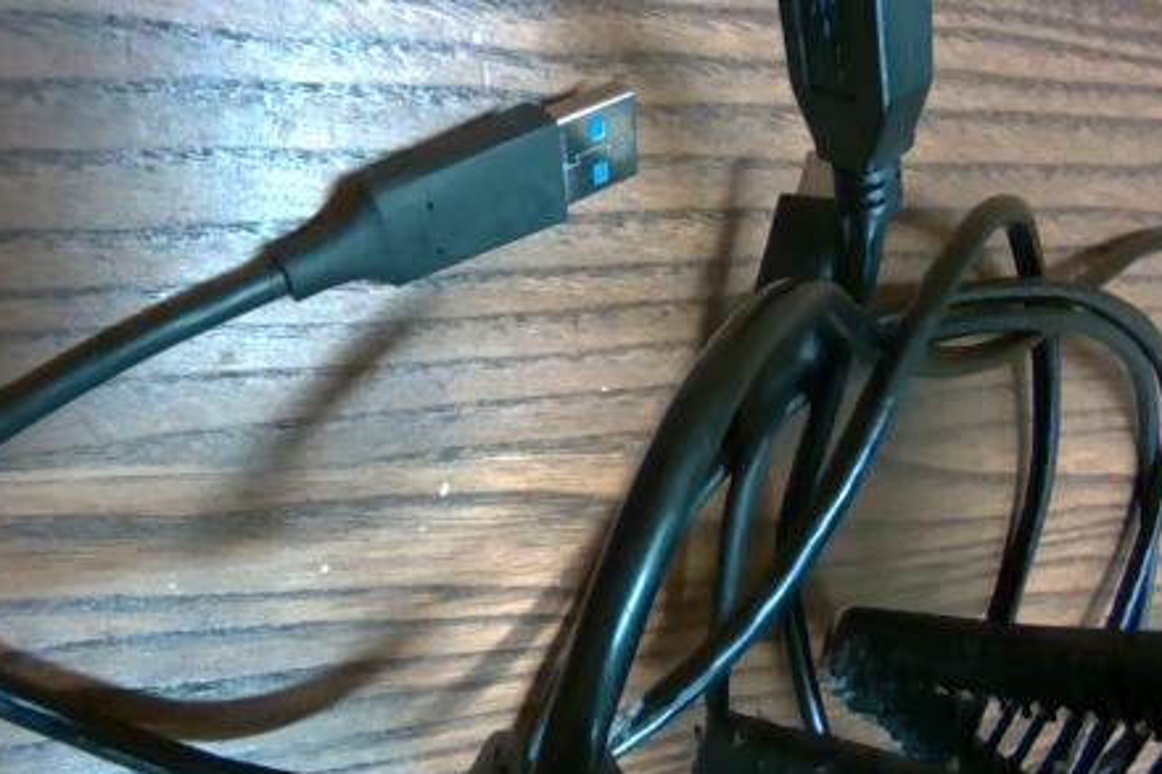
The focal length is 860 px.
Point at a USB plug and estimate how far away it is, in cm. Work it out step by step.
Position in the image: (481, 186)
Opposite edges: (278, 266), (634, 124)
Apparent span = sqrt((634 - 278)**2 + (266 - 124)**2) = 383 px
Physical span ~ 4.9 cm
Distance from the camera = focal length * physical span / apparent span = 860 * 4.9 / 383 = 11.0 cm
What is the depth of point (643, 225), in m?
0.126
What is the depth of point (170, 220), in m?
0.095
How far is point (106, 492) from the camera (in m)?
0.099
